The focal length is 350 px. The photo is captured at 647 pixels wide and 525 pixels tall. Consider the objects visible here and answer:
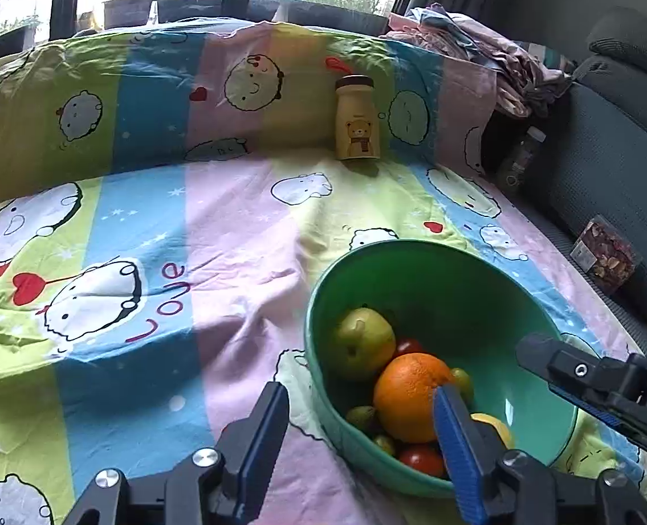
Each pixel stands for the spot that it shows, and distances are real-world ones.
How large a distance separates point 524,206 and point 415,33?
17.32 inches

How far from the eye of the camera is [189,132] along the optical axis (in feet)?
1.546

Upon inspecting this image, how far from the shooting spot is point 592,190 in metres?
0.526

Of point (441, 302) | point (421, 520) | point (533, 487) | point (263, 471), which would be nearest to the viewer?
point (533, 487)

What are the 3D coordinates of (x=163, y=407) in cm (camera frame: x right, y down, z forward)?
(-11.6, 9.8, 21.4)

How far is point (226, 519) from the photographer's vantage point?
59 millimetres

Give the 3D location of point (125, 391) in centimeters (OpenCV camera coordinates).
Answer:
(-14.3, 8.5, 20.6)

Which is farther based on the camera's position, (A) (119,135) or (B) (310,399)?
(A) (119,135)

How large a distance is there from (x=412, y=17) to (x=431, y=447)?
849 mm

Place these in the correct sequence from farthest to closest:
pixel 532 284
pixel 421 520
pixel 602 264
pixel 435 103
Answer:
pixel 435 103
pixel 602 264
pixel 532 284
pixel 421 520

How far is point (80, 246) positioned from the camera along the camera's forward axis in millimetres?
311

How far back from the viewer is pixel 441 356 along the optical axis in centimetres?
28.4

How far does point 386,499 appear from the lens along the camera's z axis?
18.0cm

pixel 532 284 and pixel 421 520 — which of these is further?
pixel 532 284

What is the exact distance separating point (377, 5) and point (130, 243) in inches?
54.51

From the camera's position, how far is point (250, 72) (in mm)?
454

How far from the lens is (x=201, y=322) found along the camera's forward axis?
0.242 m

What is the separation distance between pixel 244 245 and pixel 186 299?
0.297 feet

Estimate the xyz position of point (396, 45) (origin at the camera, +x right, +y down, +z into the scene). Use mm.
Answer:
(124, -420, 567)

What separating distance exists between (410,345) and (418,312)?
0.051 metres

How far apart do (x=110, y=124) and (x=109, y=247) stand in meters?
0.234

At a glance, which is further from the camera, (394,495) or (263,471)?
(394,495)

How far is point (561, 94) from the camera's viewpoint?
24.21 inches
